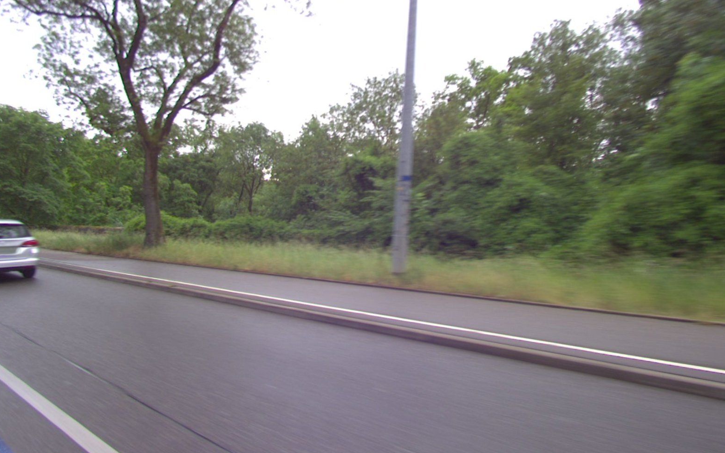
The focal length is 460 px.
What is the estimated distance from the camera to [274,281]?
10.8 m

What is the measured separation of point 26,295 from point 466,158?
38.3 ft

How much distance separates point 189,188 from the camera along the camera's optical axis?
5073 centimetres

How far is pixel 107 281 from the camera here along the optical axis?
1091 cm

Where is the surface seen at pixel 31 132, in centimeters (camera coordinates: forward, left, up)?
(3478, 2544, 705)

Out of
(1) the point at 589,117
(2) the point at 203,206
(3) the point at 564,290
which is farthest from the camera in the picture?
(2) the point at 203,206

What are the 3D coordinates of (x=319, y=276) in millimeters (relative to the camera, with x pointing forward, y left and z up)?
(10920, 1009, -1128)

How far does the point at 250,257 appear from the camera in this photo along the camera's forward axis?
525 inches

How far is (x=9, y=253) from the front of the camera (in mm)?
9714

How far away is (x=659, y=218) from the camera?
9.52m

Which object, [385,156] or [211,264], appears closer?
[211,264]

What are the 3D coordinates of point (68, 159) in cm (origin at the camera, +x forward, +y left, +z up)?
(3929, 2542, 563)

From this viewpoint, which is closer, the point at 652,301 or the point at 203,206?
the point at 652,301

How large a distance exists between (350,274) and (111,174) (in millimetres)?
53762

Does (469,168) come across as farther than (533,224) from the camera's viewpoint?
Yes

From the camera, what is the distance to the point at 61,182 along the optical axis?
4335 cm

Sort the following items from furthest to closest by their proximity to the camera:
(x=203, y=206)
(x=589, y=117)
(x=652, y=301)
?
(x=203, y=206) → (x=589, y=117) → (x=652, y=301)

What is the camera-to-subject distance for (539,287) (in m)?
8.36

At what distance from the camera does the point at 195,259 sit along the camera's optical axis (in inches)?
571

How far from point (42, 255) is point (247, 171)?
51006mm

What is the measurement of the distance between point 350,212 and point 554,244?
36.2ft

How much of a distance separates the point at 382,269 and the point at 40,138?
36573 millimetres

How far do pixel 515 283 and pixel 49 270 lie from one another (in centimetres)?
994
